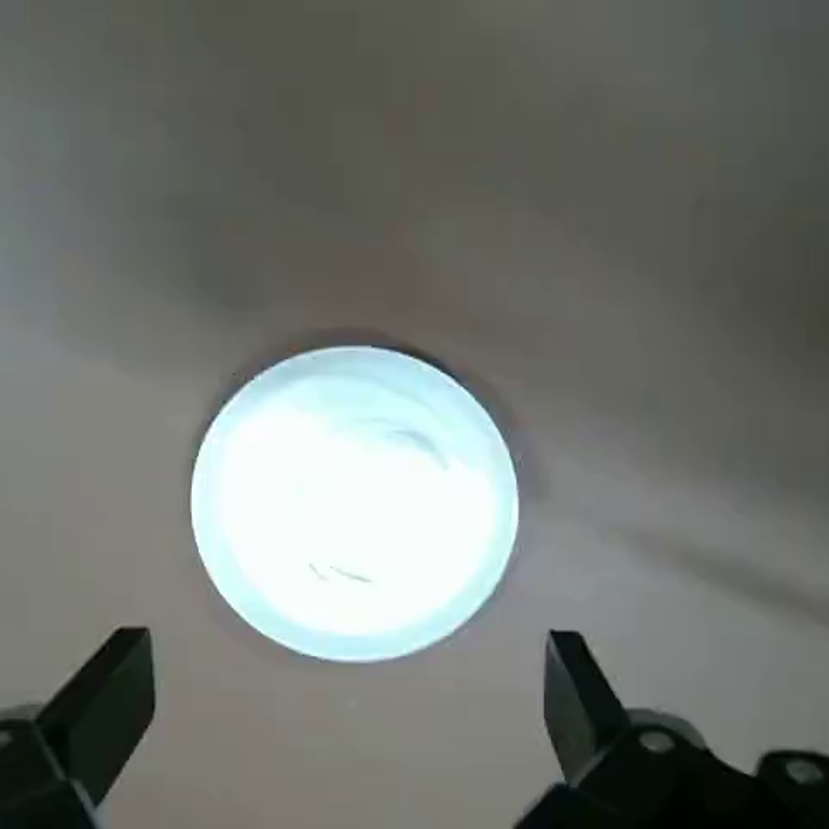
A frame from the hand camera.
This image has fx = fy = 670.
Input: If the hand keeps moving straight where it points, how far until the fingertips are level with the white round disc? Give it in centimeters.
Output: 23.4 cm
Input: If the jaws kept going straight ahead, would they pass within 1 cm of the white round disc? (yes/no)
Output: no
